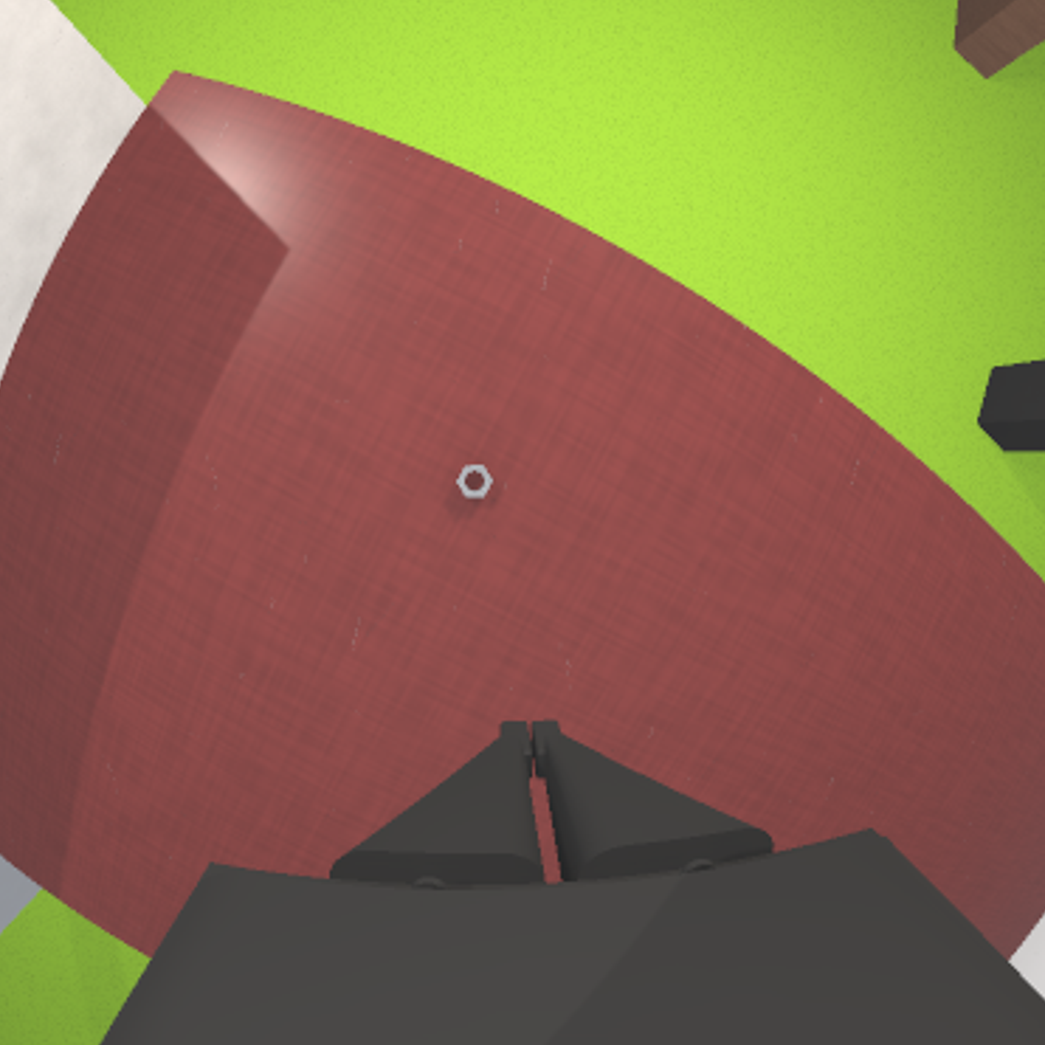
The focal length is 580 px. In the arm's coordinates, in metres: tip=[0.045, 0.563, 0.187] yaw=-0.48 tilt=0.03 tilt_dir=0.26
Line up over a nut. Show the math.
Nut: at (466, 485)
Where the gripper would land: (488, 558)
Offset right in the image ≈ -0.013 m
Offset up in the image ≈ 0.046 m
Image right, in the arm's axes = (cos(yaw), sin(yaw)) = (cos(-0.48), sin(-0.48)) = (0.887, -0.462)
Image up, in the arm's axes = (-sin(yaw), cos(yaw)) = (0.462, 0.887)
Move = offset right * image right + offset up * image up = -0.013 * (0.887, -0.462) + 0.046 * (0.462, 0.887) = (0.010, 0.047) m
Target = tip + move = (0.045, 0.563) + (0.010, 0.047) = (0.055, 0.610) m
Distance to move = sqrt(0.010^2 + 0.047^2) = 0.048 m
Lined up to begin with (within 0.02 m)? 0.048 >= 0.02, so no
